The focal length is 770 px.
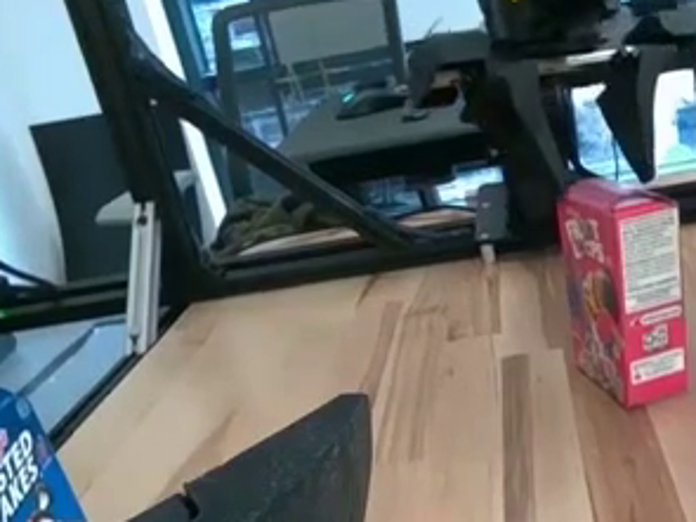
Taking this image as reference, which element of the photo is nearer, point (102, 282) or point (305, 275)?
point (305, 275)

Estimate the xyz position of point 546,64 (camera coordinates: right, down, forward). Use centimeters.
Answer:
(11.4, -11.3, 43.0)

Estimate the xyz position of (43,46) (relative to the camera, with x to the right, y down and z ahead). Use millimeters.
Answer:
(-1298, -936, 3714)

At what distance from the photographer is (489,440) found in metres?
0.447

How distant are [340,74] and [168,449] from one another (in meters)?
1.395

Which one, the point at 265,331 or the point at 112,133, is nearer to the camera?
the point at 265,331

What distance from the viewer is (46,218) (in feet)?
12.774

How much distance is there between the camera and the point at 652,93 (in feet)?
1.428

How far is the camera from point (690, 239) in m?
0.660

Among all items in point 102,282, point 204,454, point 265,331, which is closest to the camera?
point 204,454

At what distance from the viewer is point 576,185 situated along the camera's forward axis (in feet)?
1.477

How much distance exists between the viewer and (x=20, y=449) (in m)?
0.358

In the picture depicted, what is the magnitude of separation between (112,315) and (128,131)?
0.198 metres

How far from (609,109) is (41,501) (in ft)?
1.206

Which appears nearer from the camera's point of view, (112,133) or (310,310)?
(310,310)

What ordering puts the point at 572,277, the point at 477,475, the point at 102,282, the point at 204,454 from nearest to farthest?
the point at 477,475 < the point at 572,277 < the point at 204,454 < the point at 102,282

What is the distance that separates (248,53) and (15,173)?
2281 millimetres

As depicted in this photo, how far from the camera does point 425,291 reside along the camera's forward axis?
0.697 metres

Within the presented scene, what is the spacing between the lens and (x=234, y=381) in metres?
0.616

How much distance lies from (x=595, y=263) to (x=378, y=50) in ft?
4.701

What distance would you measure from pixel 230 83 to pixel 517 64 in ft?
5.083

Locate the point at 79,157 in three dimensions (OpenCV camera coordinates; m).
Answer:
(-1.176, -0.462, 3.768)

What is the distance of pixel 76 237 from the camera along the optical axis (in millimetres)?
3860
